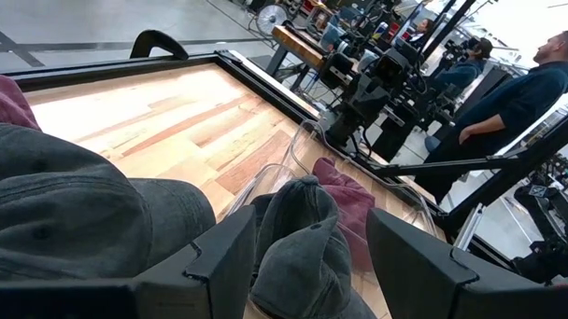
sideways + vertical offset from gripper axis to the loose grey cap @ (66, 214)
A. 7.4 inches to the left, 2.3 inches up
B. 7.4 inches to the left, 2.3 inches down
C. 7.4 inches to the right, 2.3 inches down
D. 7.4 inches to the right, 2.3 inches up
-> B
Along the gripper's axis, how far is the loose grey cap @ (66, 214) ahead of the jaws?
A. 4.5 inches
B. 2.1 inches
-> A
